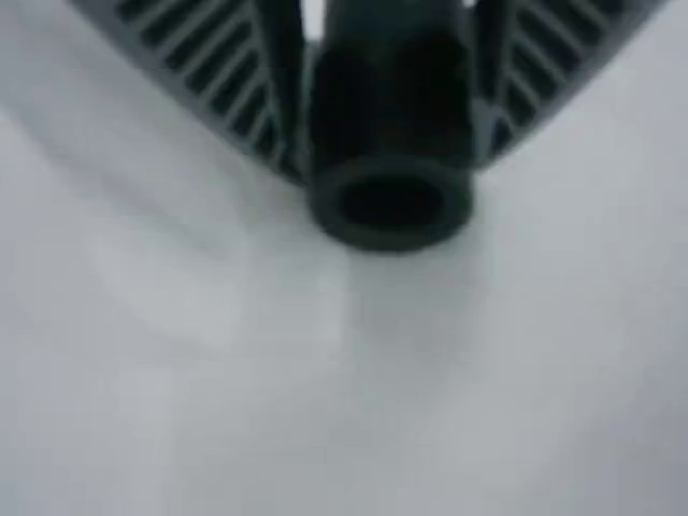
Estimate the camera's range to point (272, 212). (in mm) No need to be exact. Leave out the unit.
125

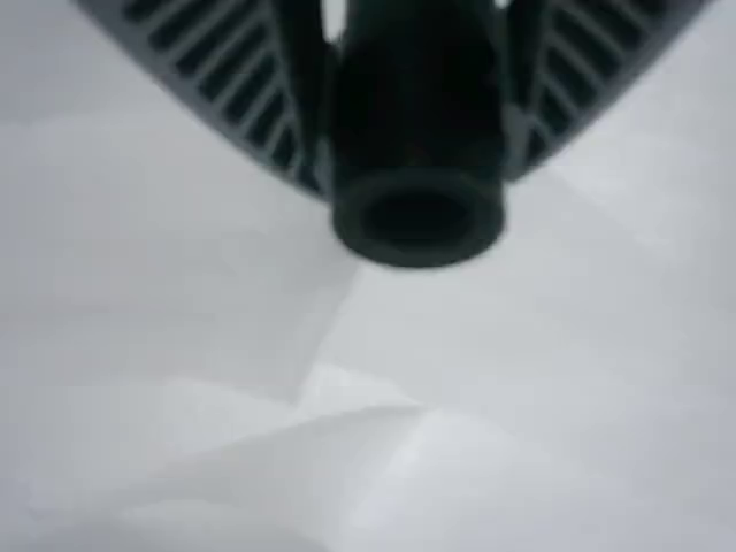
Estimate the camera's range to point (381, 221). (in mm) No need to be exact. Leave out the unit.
92

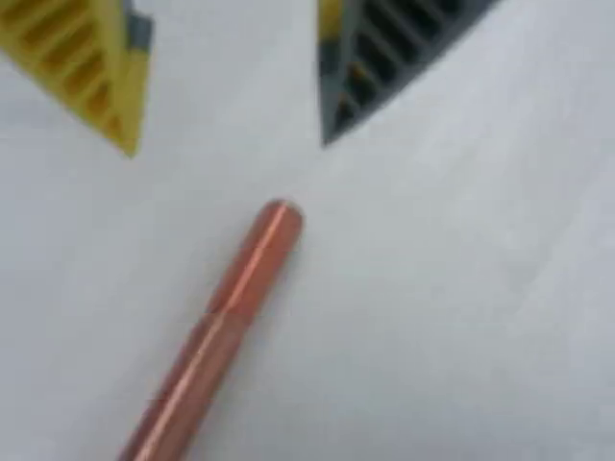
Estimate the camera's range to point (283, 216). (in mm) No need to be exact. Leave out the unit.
180

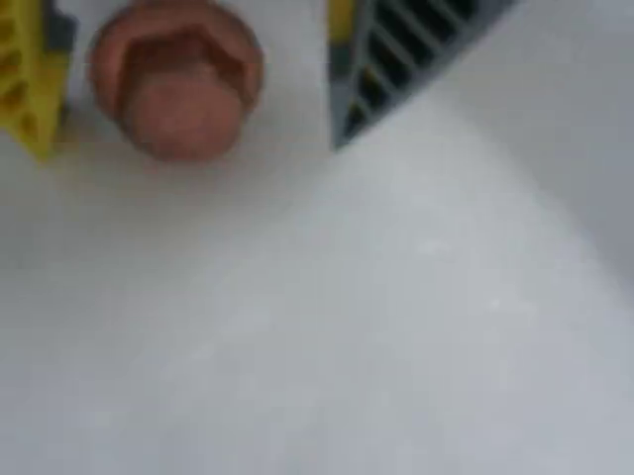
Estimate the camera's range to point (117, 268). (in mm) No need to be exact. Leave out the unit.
135

